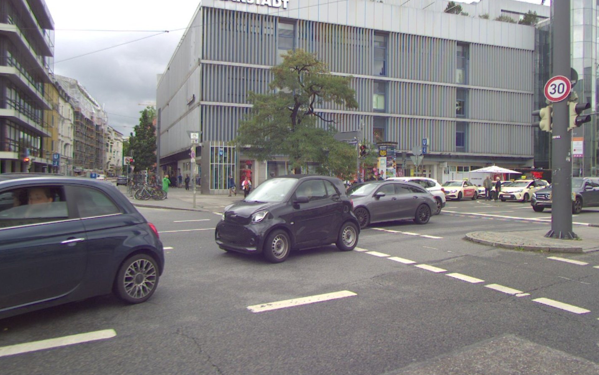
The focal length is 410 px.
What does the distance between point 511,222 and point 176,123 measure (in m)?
45.9

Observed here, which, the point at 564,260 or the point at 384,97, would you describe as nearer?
the point at 564,260

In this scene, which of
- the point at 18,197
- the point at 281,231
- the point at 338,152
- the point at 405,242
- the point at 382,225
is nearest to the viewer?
the point at 18,197

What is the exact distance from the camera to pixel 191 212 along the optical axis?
19051mm

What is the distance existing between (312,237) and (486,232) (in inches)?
190

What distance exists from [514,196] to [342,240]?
25.3 m

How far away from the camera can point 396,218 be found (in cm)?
1347

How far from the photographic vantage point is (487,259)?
7.75 m

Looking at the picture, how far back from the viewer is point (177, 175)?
52.1 meters

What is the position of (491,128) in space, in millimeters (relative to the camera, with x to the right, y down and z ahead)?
(24044, -7074, 52681)

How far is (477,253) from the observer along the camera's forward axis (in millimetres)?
8299

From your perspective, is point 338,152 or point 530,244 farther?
point 338,152

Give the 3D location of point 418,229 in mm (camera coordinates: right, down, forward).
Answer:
(3388, 1135, 12001)

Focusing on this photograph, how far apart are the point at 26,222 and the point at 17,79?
40995 mm

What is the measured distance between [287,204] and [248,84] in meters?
36.7

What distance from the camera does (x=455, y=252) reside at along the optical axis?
8297 mm

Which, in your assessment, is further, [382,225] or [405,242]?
[382,225]

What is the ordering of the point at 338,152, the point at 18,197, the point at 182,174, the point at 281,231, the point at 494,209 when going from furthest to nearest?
the point at 182,174 → the point at 338,152 → the point at 494,209 → the point at 281,231 → the point at 18,197

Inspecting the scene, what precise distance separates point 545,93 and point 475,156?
45388mm

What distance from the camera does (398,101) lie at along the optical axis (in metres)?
48.0

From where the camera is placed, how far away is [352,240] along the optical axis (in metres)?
8.83

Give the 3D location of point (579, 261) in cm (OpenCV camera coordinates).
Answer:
(491, 125, 755)

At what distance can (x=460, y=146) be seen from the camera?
2040 inches
